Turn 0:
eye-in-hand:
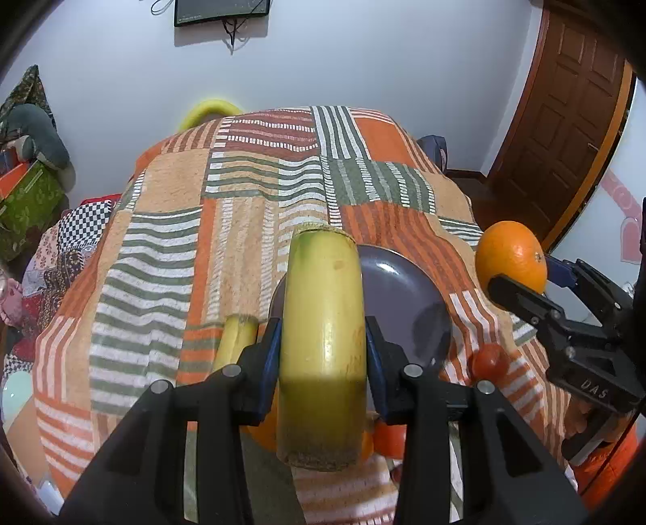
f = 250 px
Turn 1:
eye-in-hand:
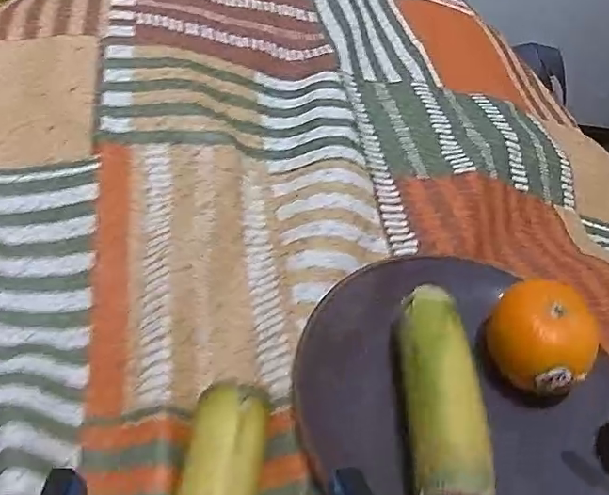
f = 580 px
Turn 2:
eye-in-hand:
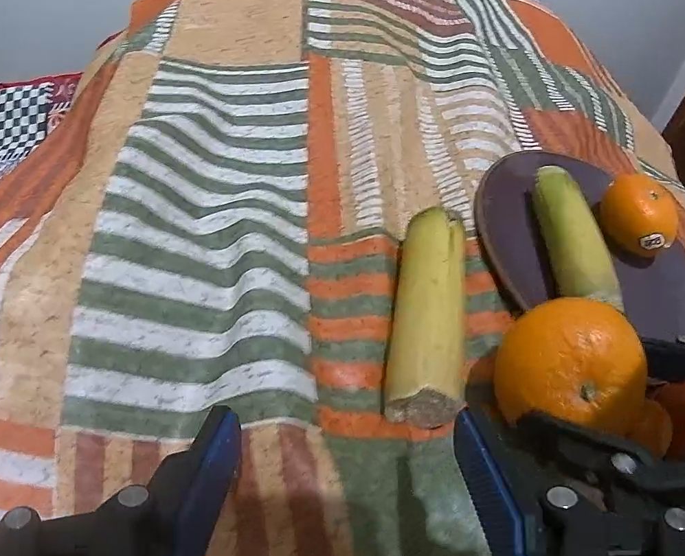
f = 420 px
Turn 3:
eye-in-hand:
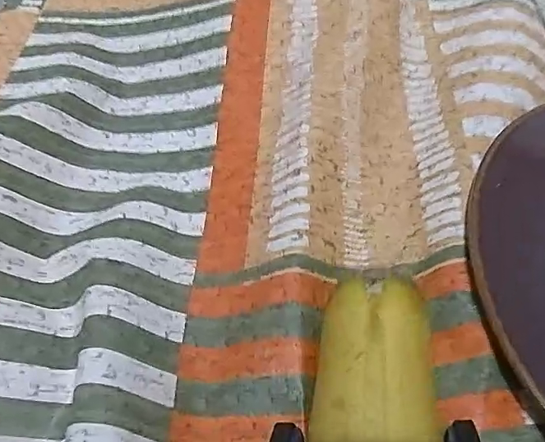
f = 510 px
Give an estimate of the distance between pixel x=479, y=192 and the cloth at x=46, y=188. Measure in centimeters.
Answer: 17.5 cm
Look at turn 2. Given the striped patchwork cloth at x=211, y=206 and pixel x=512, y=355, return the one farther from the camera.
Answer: the striped patchwork cloth at x=211, y=206
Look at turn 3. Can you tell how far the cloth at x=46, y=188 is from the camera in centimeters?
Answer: 20.3 cm
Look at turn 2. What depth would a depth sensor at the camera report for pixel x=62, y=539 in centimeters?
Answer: 5.9 cm
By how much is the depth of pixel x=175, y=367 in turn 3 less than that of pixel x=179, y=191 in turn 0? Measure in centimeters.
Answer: 17.1 cm
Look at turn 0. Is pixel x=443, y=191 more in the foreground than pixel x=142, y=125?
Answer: yes
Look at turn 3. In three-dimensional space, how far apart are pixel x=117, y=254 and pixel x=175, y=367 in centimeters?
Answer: 5.0 cm
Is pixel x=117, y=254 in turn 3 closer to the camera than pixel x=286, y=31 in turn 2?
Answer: yes
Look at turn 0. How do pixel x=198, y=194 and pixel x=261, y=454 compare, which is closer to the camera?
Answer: pixel x=261, y=454
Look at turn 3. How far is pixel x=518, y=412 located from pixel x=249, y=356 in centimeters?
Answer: 8.8 cm
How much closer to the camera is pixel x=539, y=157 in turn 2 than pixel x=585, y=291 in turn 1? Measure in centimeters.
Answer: 7.9 cm
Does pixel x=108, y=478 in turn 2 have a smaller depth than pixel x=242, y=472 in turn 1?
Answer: yes
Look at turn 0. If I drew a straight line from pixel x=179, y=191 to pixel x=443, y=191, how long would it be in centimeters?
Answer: 49.1 cm
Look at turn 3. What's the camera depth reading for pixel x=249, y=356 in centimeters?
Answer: 15.8 cm
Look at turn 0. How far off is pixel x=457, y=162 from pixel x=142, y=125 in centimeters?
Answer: 213.8 cm
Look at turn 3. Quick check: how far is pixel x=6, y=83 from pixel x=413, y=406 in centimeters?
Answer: 24.4 cm
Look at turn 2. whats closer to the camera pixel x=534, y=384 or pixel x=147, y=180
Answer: pixel x=534, y=384
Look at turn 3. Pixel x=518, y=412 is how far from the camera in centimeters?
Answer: 13.5 cm
